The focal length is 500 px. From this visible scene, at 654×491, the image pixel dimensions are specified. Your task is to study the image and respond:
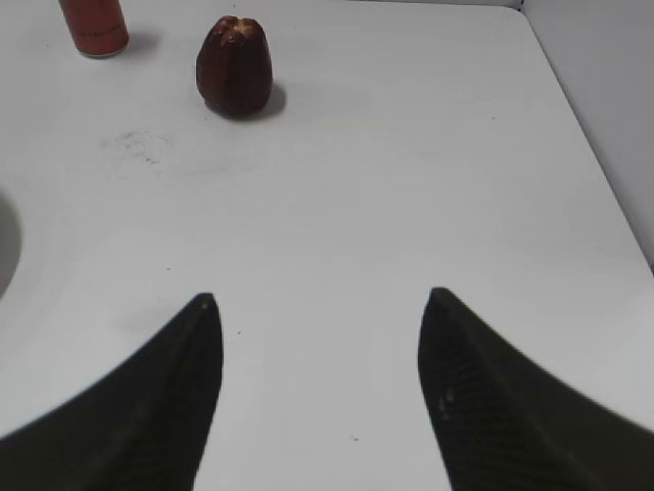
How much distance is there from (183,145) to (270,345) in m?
0.214

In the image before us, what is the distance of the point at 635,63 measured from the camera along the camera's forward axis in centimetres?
39.9

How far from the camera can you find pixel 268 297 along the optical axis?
356 millimetres

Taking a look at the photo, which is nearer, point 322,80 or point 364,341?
point 364,341

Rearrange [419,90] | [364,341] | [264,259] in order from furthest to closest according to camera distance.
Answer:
[419,90] > [264,259] > [364,341]

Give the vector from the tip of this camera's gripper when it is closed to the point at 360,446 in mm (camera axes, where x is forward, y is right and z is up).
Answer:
(176, 19, -104)

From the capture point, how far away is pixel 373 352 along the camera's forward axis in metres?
0.329

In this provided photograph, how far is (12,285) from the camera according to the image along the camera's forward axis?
0.367 m

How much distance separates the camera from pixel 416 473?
287 mm

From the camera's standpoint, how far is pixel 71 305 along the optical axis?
356 mm

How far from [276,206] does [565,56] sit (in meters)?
0.337

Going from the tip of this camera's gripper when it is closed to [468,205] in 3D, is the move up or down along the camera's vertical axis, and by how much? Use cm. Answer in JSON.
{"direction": "up", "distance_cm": 4.3}

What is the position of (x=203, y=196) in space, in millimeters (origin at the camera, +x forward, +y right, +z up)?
(415, -104, 25)

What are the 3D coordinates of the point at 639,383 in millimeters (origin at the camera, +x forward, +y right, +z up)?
(309, 189, -95)

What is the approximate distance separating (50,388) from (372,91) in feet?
1.222

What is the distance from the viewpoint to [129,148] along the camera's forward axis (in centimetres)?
45.3

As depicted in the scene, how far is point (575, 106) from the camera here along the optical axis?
0.489m

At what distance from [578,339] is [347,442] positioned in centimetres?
16.3

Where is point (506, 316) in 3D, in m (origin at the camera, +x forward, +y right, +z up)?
(0.340, 0.120, -0.061)

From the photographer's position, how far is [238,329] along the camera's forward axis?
0.342 meters

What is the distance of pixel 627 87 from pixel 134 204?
0.412 m

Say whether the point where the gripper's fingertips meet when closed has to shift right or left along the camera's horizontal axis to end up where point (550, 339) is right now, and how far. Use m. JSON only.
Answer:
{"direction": "right", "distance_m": 0.145}

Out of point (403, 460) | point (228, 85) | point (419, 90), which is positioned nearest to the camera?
point (403, 460)

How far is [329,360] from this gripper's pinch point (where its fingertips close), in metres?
0.215

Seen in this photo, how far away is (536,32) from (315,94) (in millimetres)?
277

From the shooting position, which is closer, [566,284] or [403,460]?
[403,460]
